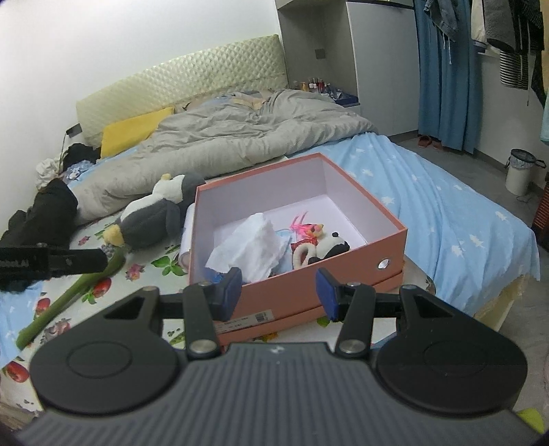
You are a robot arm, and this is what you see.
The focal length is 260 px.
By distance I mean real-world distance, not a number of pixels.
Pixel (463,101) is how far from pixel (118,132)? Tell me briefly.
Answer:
approx 2.75 meters
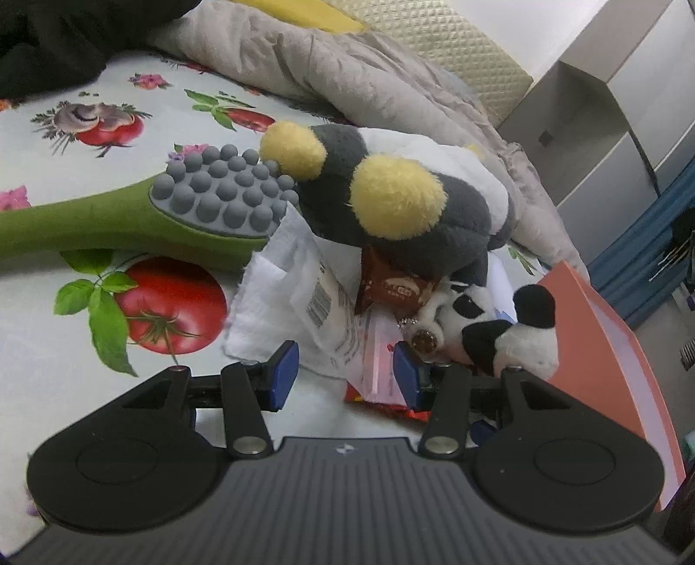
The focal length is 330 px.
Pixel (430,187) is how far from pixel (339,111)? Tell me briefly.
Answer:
approx 0.36 meters
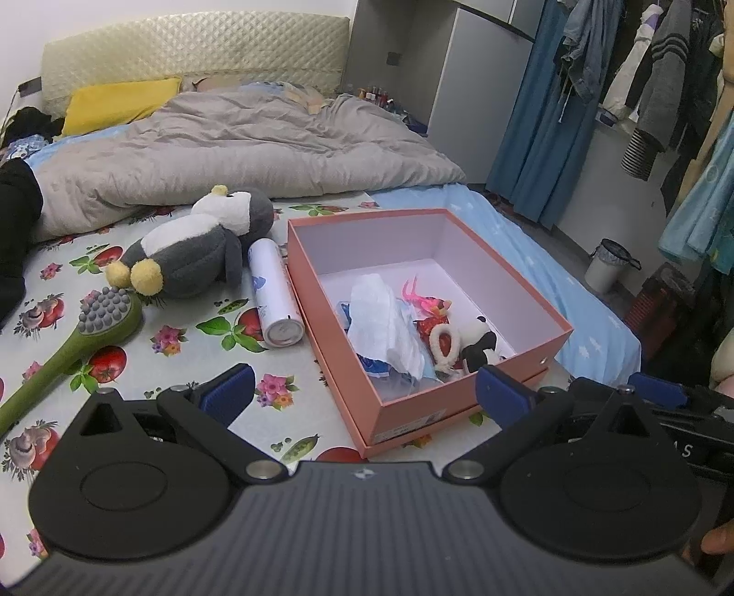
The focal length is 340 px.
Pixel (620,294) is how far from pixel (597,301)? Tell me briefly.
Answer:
approx 1.54 meters
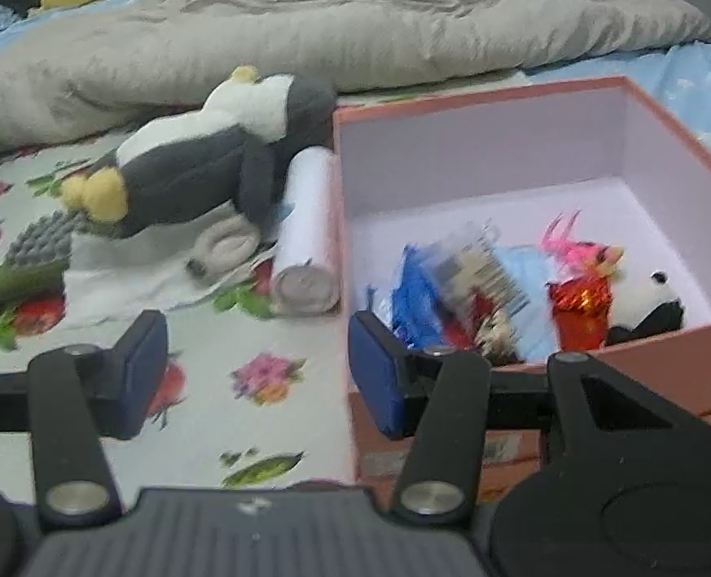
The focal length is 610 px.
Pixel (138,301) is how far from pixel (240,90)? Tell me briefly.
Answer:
approx 0.25 meters
